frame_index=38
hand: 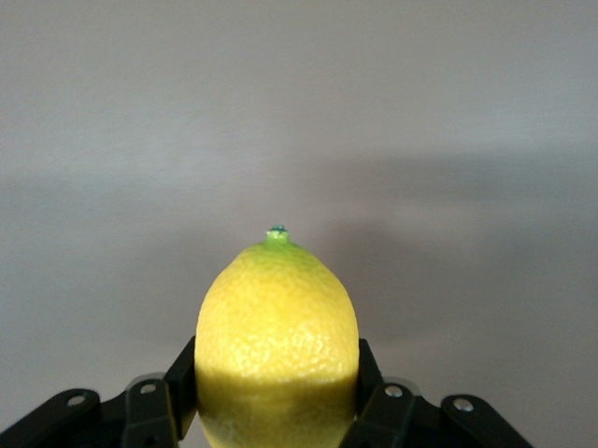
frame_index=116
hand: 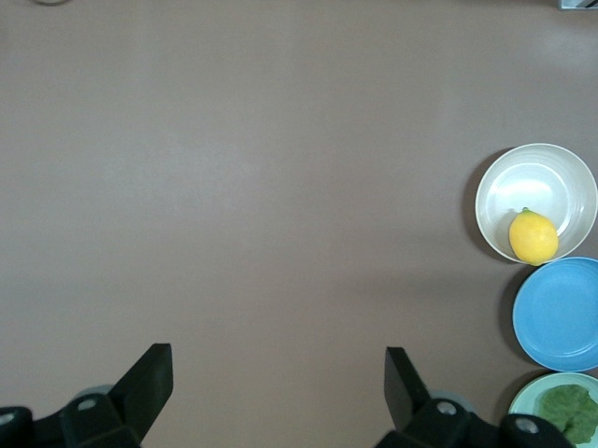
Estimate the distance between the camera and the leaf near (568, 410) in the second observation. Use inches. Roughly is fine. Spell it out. twenty-five inches
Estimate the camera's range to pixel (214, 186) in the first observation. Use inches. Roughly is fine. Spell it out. ten inches
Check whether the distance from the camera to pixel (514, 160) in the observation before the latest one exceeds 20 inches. no
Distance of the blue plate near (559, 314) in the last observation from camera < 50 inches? yes
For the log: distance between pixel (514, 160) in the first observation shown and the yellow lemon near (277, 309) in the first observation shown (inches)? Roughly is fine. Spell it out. eight inches
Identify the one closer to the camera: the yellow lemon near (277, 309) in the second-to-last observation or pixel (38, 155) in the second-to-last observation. the yellow lemon near (277, 309) in the second-to-last observation
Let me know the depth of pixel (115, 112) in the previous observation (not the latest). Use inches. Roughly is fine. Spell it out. nine inches
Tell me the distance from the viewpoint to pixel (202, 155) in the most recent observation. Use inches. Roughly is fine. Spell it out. twenty-four inches
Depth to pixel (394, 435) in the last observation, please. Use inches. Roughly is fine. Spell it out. three inches
